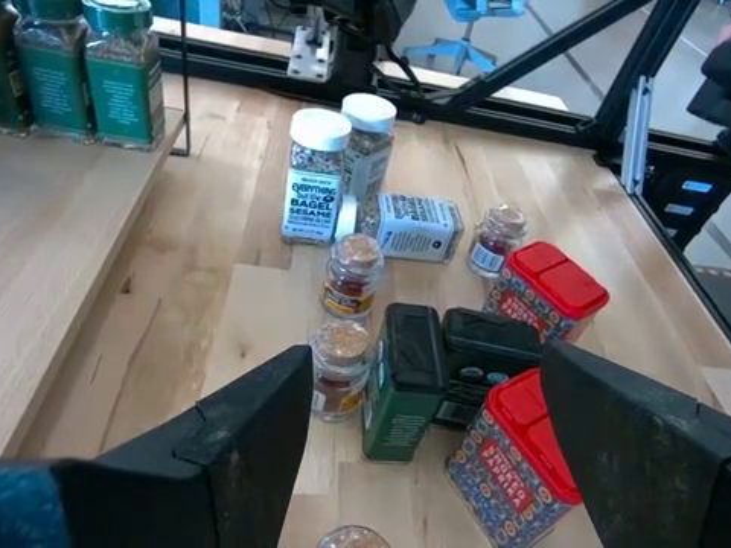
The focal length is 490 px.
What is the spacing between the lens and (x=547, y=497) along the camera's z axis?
231mm

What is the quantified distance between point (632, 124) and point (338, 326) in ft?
1.798

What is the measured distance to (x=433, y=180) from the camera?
1.816 feet

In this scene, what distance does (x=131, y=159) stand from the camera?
39.9cm

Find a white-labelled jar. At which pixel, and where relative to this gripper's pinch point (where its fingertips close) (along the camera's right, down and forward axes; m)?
[419, 226], offset (0.033, -0.060, 0.306)

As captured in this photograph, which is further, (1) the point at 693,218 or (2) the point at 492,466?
(1) the point at 693,218

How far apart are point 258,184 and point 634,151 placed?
48.4 cm

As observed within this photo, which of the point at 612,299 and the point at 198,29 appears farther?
the point at 198,29

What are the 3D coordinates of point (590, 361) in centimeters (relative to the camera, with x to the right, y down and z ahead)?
(4.2, 1.6, 9.0)

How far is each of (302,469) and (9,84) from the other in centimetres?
34.3

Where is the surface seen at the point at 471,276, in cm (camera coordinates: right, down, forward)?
(9.6, 0.2, 44.4)

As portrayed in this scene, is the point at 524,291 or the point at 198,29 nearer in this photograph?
the point at 524,291

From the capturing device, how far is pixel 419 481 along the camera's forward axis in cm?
29.5

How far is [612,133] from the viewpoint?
67.4 cm

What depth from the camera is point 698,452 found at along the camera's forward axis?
0.059m

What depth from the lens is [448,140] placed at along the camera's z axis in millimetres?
634

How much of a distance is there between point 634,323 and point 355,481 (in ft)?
0.993

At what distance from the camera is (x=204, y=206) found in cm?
44.4
